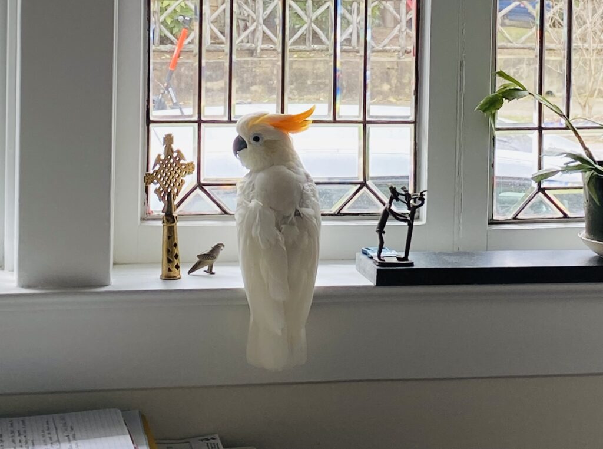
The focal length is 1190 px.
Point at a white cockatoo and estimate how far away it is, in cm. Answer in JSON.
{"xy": [276, 238], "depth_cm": 151.0}
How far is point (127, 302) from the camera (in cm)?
156.0
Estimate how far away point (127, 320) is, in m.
1.567
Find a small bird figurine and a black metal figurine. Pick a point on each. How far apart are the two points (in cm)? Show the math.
Small bird figurine: pixel (207, 259), depth ≈ 163.9 cm
Black metal figurine: pixel (400, 217), depth ≈ 160.8 cm
Gap in the image plane ≈ 26.9 cm
Depth gap = 163.9 − 160.8 = 3.1 cm
Total distance = √(gap in the image plane² + depth gap²) = √(26.9² + 3.1²) = 27.1 cm
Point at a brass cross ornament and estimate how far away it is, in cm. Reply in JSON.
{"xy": [168, 195], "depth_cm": 163.2}
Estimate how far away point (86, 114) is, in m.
1.546
